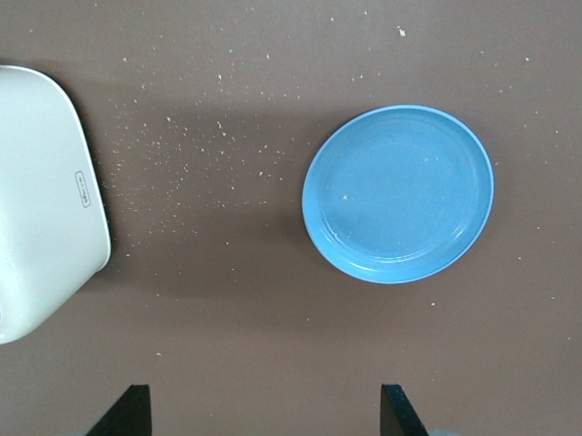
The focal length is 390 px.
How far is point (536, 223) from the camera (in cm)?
43.8
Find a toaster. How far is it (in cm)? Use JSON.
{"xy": [27, 201], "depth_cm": 32.1}
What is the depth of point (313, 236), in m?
0.431
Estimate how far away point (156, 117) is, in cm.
40.6
